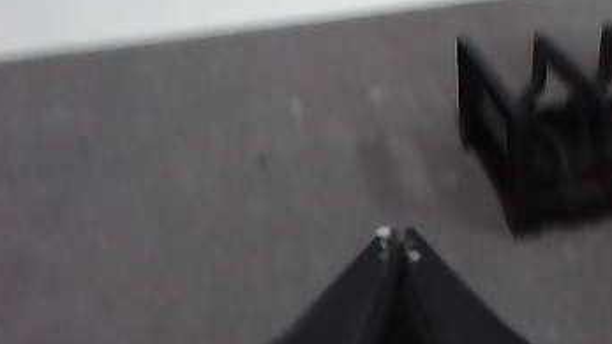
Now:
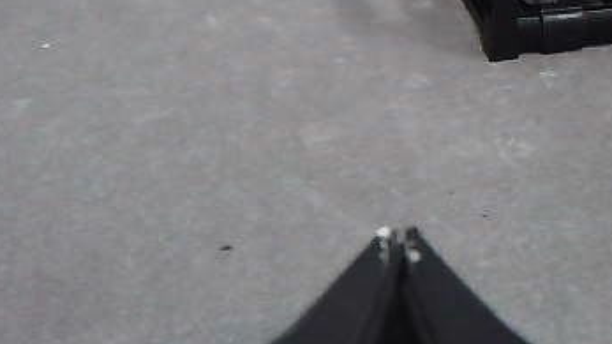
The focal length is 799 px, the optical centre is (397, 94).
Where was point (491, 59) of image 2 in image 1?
[515, 235]
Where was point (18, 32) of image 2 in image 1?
[76, 225]
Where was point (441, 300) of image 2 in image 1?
on the gripper
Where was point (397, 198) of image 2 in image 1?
out of view
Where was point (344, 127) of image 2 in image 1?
hidden
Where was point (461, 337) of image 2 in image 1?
on the gripper
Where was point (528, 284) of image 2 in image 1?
out of view
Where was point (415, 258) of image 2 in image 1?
on the gripper
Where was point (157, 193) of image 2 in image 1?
out of view
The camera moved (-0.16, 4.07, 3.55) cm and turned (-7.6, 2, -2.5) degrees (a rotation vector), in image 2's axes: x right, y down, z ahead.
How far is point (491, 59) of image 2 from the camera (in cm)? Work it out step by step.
In image 1: (515, 235)
Lens distortion: small
Corrected for the turn = (515, 235) rotated by (7.6, -2, 2.5) degrees = (481, 132)
Disparity in y = 132 − 59 = 73 px
Pixels from centre = 132 − 94 = 38 px
Depth = (focal length × move down − pixels from centre × move ahead) ÷ disparity = (799 × 4.07 − 38 × 3.55) ÷ 73 = (3251.93 − 134.9) ÷ 73 = 3117.03 ÷ 73 = 42.7 cm
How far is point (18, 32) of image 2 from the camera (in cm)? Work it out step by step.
In image 1: (76, 225)
Lens distortion: small
Corrected for the turn = (76, 225) rotated by (7.6, -2, 2.5) degrees = (44, 104)
Disparity in y = 104 − 32 = 72 px
Pixels from centre = 104 − 94 = 10 px
Depth = (focal length × move down − pixels from centre × move ahead) ÷ disparity = (799 × 4.07 − 10 × 3.55) ÷ 72 = (3251.93 − 35.5) ÷ 72 = 3216.43 ÷ 72 = 44.7 cm
